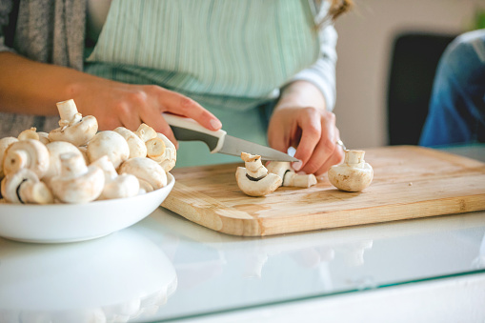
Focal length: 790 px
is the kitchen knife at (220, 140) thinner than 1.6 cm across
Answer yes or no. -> no
